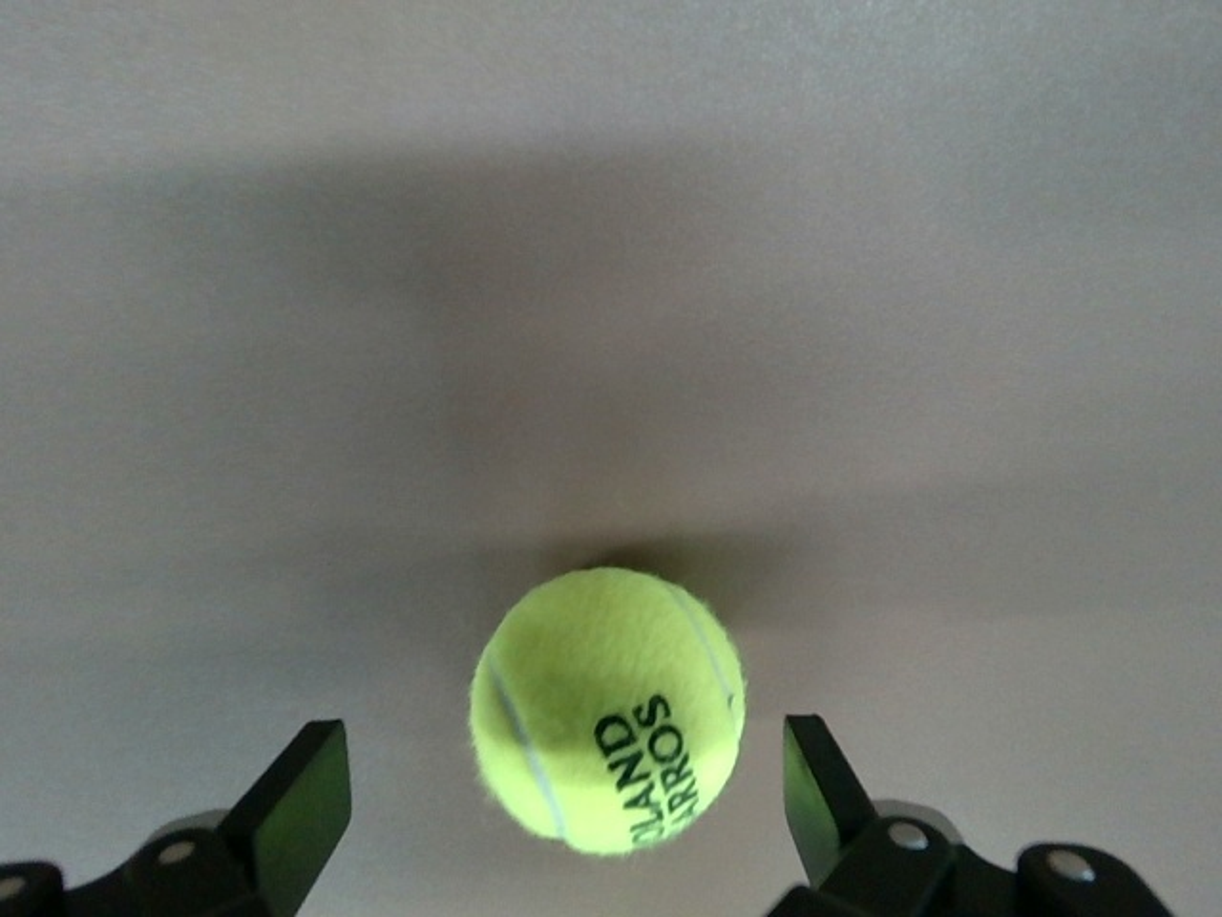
Could you tell me whether the tennis ball at (608, 705) would fit into a gap 2 inches wide?
Answer: No.
How far from the camera would you say the tennis ball at (608, 705) is? No need to be exact. Say it as you would aloud.
Answer: Six inches.
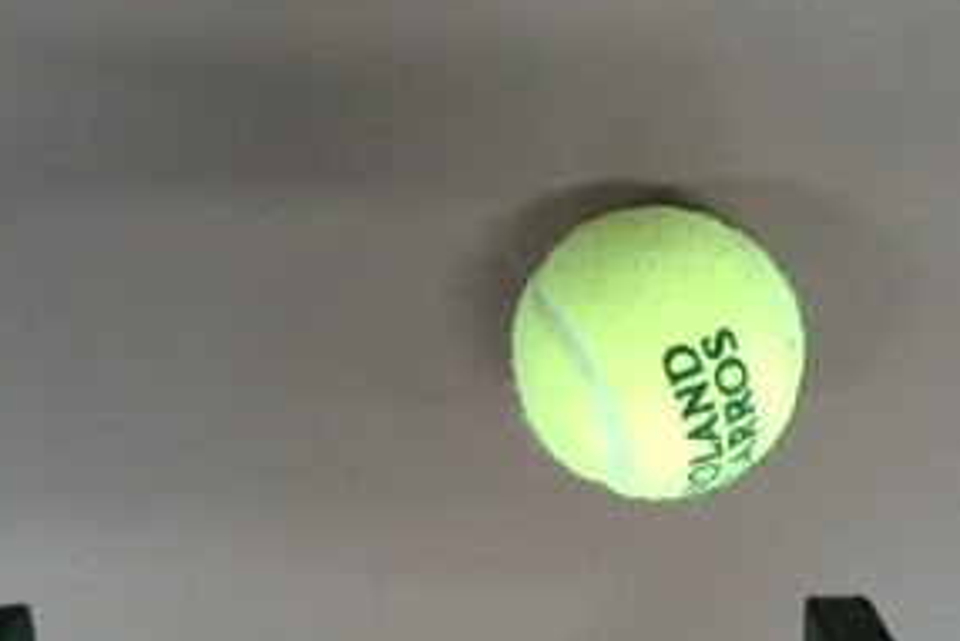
How far from the camera would you say the tennis ball at (659, 330) is? No need to be exact. Say it as you would aloud.
Answer: Eleven inches.
